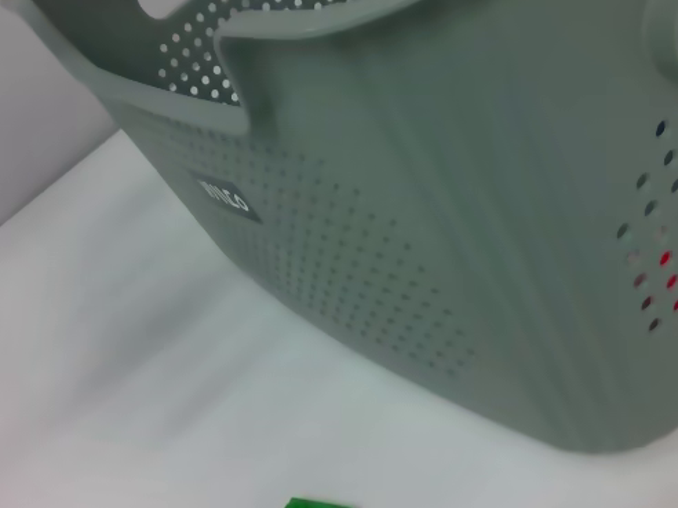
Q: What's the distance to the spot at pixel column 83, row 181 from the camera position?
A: 29.0 in
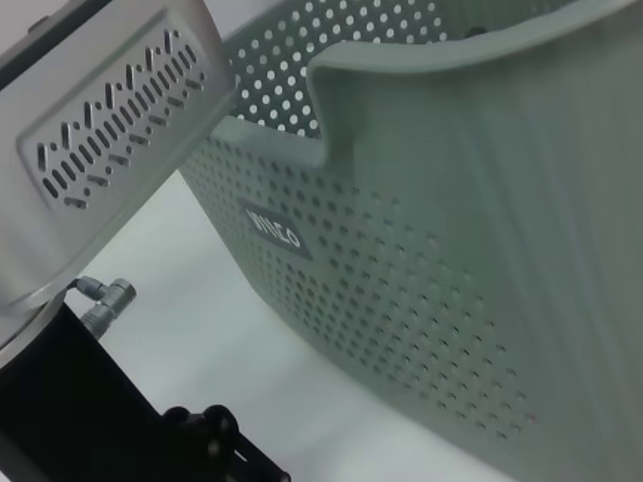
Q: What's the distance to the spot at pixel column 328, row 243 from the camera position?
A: 12.9 in
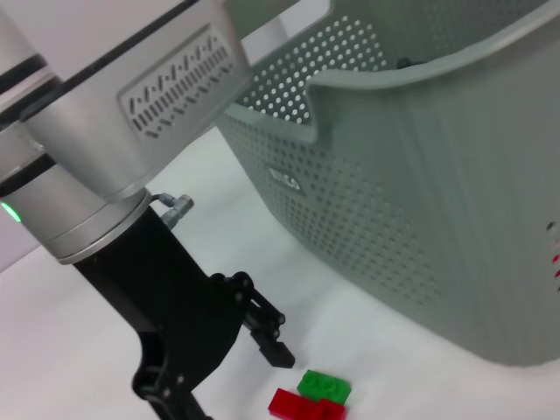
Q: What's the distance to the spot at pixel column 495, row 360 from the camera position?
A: 11.7 in
